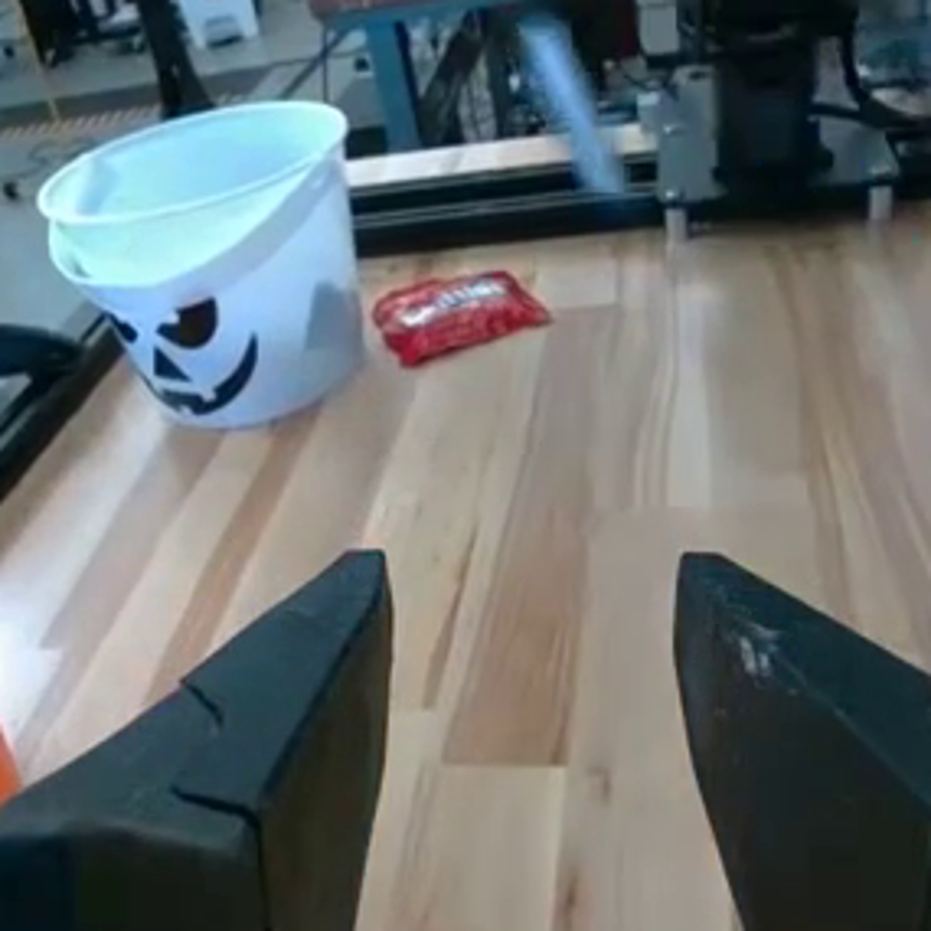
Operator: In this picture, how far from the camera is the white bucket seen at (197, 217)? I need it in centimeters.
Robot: 44 cm
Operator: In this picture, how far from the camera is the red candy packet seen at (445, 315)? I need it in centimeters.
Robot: 54 cm
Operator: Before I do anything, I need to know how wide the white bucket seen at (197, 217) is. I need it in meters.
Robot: 0.12 m
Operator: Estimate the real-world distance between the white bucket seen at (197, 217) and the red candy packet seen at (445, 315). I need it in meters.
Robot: 0.15 m
